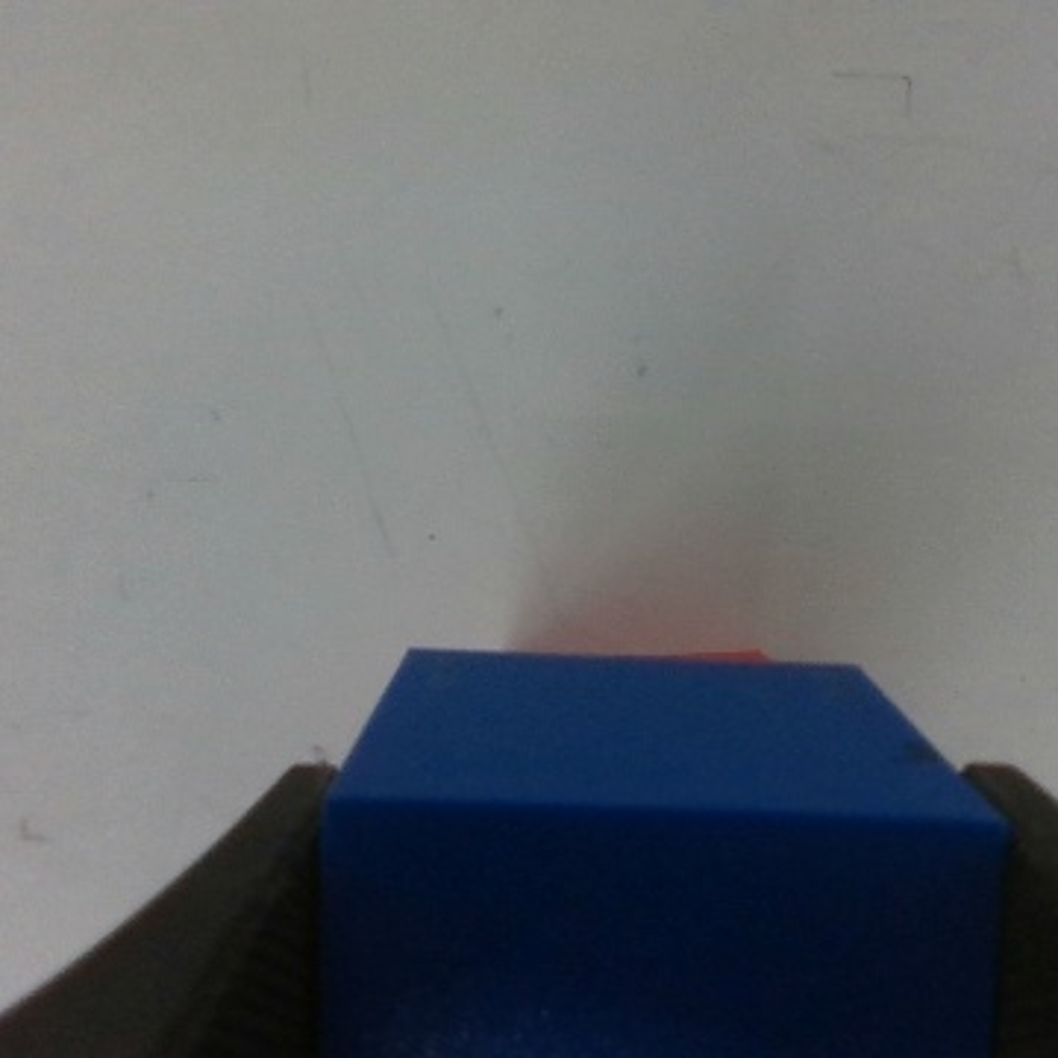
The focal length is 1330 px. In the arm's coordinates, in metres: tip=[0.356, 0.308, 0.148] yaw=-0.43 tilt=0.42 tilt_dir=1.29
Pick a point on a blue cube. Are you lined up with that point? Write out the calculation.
Blue cube: pixel (650, 853)
Where the gripper would land: (639, 880)
Error right in the image ≈ 0.001 m
Error up in the image ≈ 0.003 m
Image right, in the arm's axes = (cos(yaw), sin(yaw)) = (cos(-0.43), sin(-0.43)) = (0.909, -0.417)
Image up, in the arm's axes = (-sin(yaw), cos(yaw)) = (0.417, 0.909)
Move = error right × image right + error up × image up = 0.001 × (0.909, -0.417) + 0.003 × (0.417, 0.909) = (0.002, 0.002) m
Goal = tip + move = (0.356, 0.308) + (0.002, 0.002) = (0.358, 0.310) m
Distance to move = √(0.002² + 0.002²) = 0.003 m
Lined up (within 0.02 m)? 0.003 < 0.02, so yes
